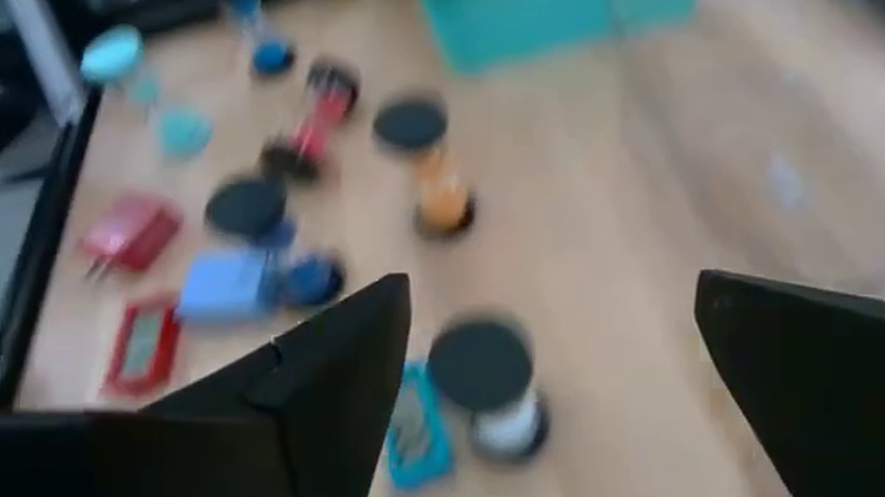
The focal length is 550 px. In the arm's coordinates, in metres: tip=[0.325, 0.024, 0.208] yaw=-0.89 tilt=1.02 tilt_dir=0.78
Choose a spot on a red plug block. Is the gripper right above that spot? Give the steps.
Red plug block: at (127, 240)
Spot straight below the gripper: (593, 495)
Error right in the picture ≈ -0.322 m
Error up in the picture ≈ 0.167 m
Picture right, in the arm's axes = (cos(yaw), sin(yaw)) = (cos(-0.89), sin(-0.89)) = (0.629, -0.777)
Picture up, in the arm's axes = (-sin(yaw), cos(yaw)) = (0.777, 0.629)
Move = error right * picture right + error up * picture up = -0.322 * (0.629, -0.777) + 0.167 * (0.777, 0.629) = (-0.073, 0.355) m
Goal = tip + move = (0.325, 0.024) + (-0.073, 0.355) = (0.252, 0.379) m
Distance to move = sqrt((-0.073)^2 + 0.355^2) = 0.362 m
Lined up (within 0.02 m)? 0.362 >= 0.02, so no
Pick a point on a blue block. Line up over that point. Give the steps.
Blue block: at (231, 280)
Spot straight below the gripper: (593, 495)
Error right in the picture ≈ -0.228 m
Error up in the picture ≈ 0.128 m
Picture right, in the arm's axes = (cos(yaw), sin(yaw)) = (cos(-0.89), sin(-0.89)) = (0.629, -0.777)
Picture up, in the arm's axes = (-sin(yaw), cos(yaw)) = (0.777, 0.629)
Move = error right * picture right + error up * picture up = -0.228 * (0.629, -0.777) + 0.128 * (0.777, 0.629) = (-0.044, 0.258) m
Goal = tip + move = (0.325, 0.024) + (-0.044, 0.258) = (0.281, 0.282) m
Distance to move = sqrt((-0.044)^2 + 0.258^2) = 0.262 m
Lined up before moving (within 0.02 m)? 0.262 >= 0.02, so no
